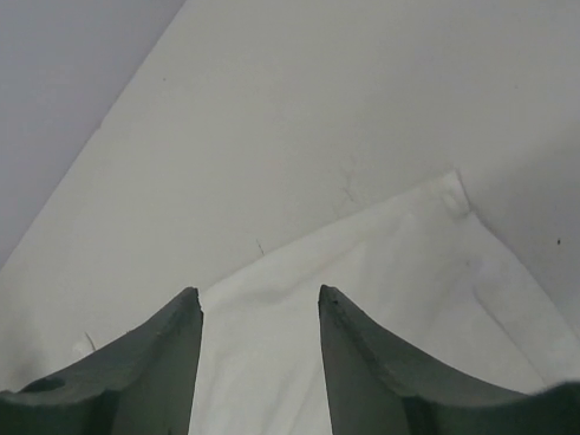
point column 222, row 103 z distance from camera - 40 cm
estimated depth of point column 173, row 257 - 43 cm
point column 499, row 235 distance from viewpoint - 27 cm
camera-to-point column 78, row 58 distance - 43 cm
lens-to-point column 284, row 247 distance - 35 cm
